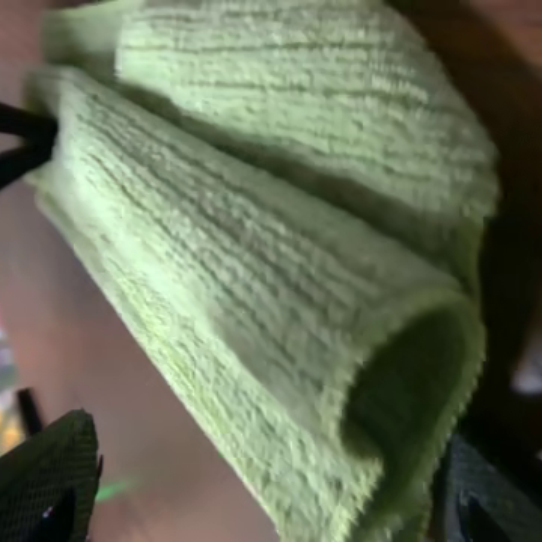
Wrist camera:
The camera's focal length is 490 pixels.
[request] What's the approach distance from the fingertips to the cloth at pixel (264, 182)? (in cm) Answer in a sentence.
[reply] Projected onto the approach axis, the distance from the fingertips to the cloth at pixel (264, 182) comes to 2.7 cm.
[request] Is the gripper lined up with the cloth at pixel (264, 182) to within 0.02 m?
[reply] no
